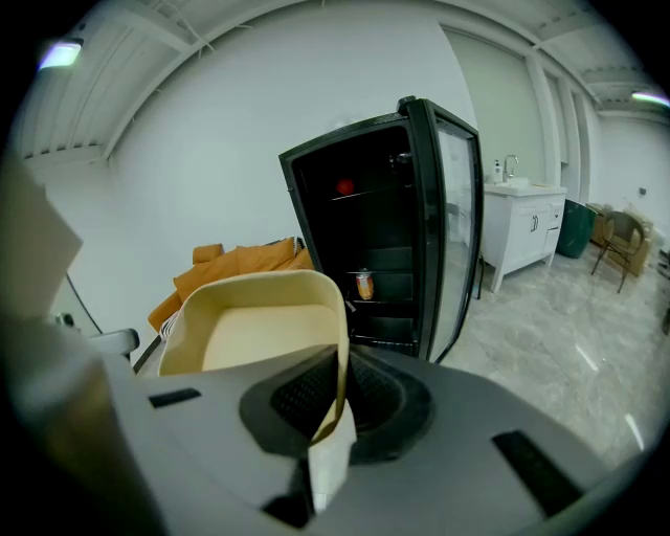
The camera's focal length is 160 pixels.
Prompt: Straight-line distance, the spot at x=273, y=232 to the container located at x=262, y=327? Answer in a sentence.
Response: The Euclidean distance from the spot at x=273, y=232 to the container located at x=262, y=327 measures 123.2 centimetres.

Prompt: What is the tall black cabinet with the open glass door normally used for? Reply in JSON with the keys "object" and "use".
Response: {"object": "glass-door fridge", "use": "keeping drinks and food cold"}

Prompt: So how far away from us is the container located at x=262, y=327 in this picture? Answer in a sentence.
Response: Along the camera's viewing axis, the container located at x=262, y=327 is 14.5 centimetres out.

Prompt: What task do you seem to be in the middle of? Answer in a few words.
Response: Moving a beige bin by its rim

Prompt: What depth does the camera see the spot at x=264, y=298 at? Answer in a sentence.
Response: Judging by eye, the spot at x=264, y=298 is 15.0 centimetres from the camera.

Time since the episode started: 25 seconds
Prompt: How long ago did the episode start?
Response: The episode started 25 seconds ago.

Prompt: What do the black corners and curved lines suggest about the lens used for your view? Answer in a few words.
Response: A wide-angle fisheye lens

